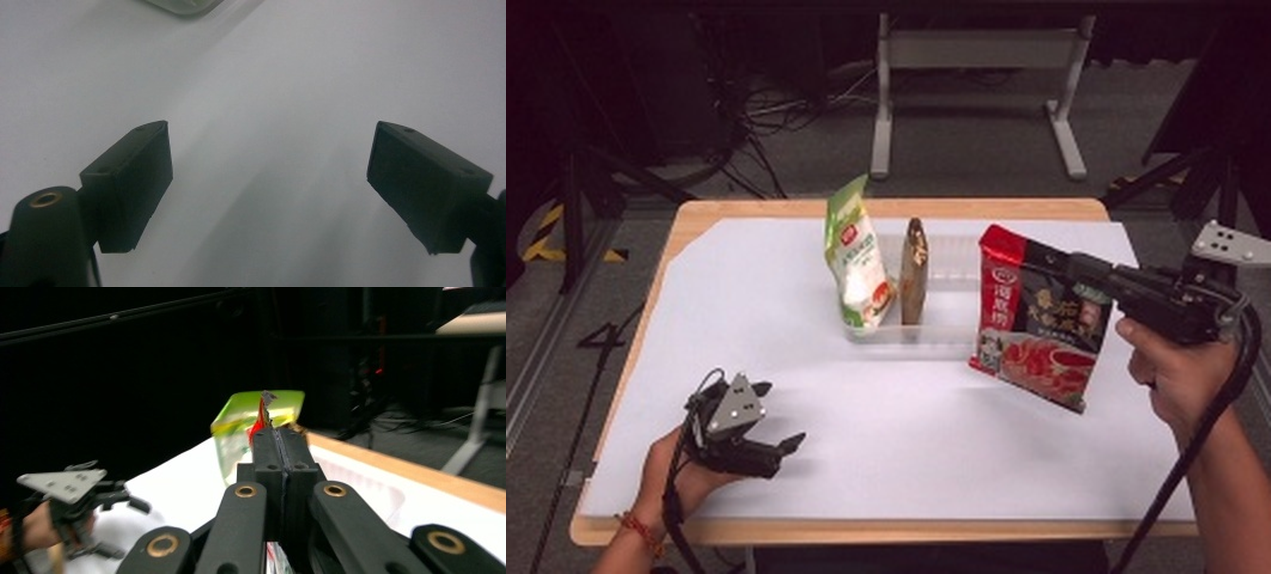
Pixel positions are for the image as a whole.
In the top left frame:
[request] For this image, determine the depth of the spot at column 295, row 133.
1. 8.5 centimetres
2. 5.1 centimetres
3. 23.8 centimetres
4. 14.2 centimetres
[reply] 4.
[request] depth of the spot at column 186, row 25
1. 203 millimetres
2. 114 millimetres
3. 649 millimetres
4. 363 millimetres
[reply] 1.
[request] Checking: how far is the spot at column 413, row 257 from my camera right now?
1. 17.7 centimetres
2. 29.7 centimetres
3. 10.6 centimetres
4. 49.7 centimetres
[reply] 3.
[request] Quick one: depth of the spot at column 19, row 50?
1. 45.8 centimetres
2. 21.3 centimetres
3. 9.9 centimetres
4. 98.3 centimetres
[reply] 2.
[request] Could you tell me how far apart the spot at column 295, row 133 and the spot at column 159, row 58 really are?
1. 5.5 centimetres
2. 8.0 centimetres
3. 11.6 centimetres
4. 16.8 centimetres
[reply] 3.
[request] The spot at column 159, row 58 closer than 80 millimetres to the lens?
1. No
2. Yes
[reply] 1.
